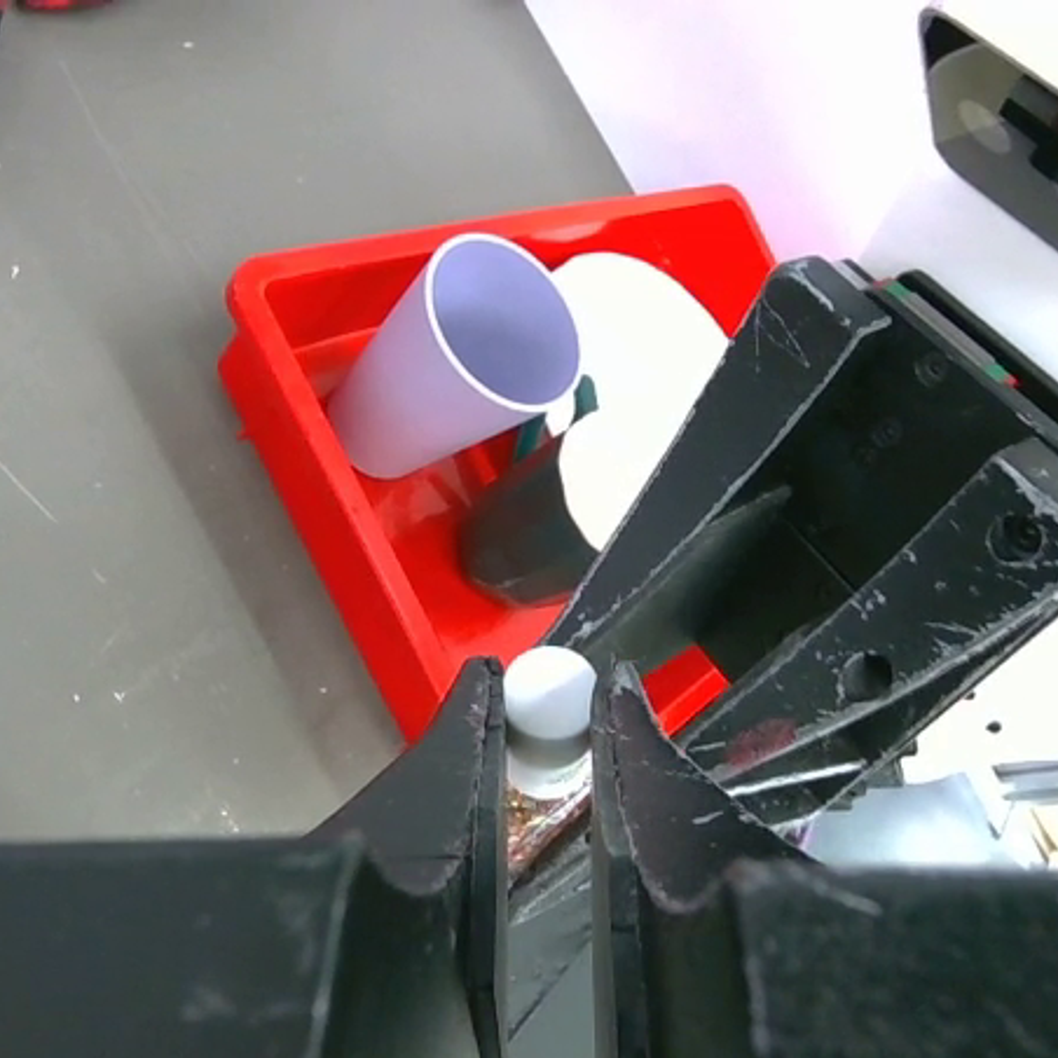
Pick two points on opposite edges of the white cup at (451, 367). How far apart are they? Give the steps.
Actual size ~ 7.5 cm
Edge pixels: (413, 284), (483, 438)
Size in pixels = sqrt((483 - 413)**2 + (438 - 284)**2) = 169 px
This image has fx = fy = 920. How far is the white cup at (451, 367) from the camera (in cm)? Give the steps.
Depth = focal length * actual size / size in pixels = 920 * 7.5 / 169 = 40.8 cm
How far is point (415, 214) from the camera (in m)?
0.579
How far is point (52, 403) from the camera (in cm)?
40.8
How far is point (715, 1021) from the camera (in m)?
0.031
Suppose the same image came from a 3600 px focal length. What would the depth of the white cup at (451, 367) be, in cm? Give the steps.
Depth = focal length * actual size / size in pixels = 3600 * 7.5 / 169 = 159.8 cm
